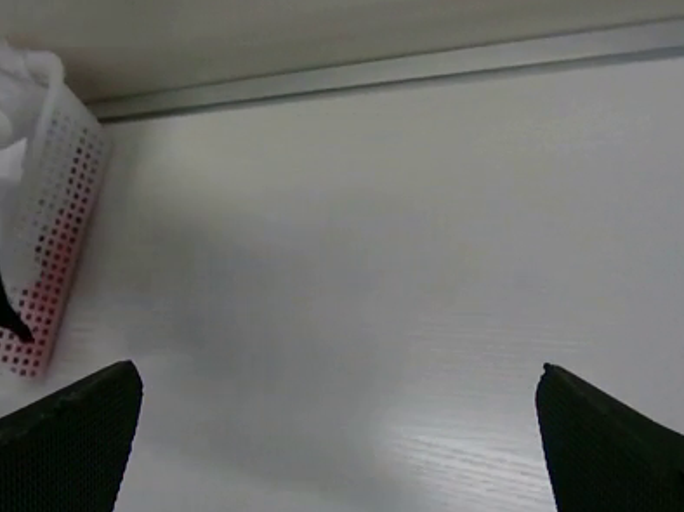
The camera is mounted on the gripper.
Query: Locate the basket and estimate the distance from the camera (centimeters).
Result: (x=66, y=228), 67.4cm
Query: the depth at the metal strip @ (x=486, y=59)?
Result: about 53.0cm
